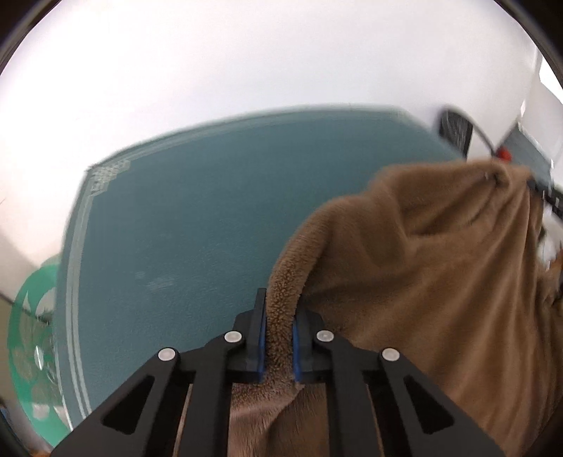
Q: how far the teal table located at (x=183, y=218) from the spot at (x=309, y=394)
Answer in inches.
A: 8.2 inches
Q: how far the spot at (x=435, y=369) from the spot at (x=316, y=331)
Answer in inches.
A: 4.8 inches
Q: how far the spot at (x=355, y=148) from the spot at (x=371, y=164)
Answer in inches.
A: 1.8 inches
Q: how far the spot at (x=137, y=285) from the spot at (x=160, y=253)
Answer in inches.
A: 1.6 inches
